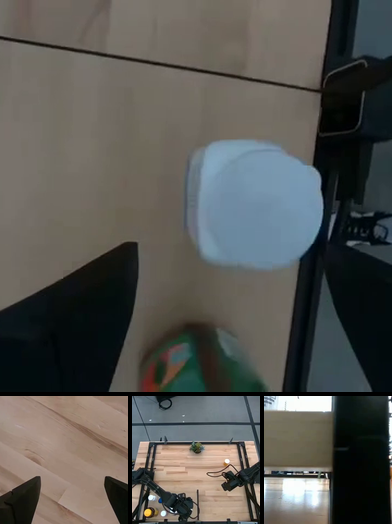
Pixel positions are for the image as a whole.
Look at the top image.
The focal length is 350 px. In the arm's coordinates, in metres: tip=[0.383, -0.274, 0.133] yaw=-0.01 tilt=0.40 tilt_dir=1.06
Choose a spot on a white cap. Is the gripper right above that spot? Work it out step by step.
White cap: pixel (255, 204)
Going straight down, the gripper lands at: (231, 257)
Gap right in the picture ≈ 0.008 m
Gap up in the picture ≈ 0.018 m
Picture right, in the arm's axes = (cos(yaw), sin(yaw)) = (cos(-0.01), sin(-0.01)) = (1.000, -0.010)
Picture up, in the arm's axes = (-sin(yaw), cos(yaw)) = (0.010, 1.000)
Move = gap right * picture right + gap up * picture up = 0.008 * (1.000, -0.010) + 0.018 * (0.010, 1.000) = (0.008, 0.018) m
New position = tip + move = (0.383, -0.274) + (0.008, 0.018) = (0.391, -0.256) m
Distance to move = sqrt(0.008^2 + 0.018^2) = 0.01970 m
Lined up (within 0.02 m)? 0.01970 < 0.02, so yes
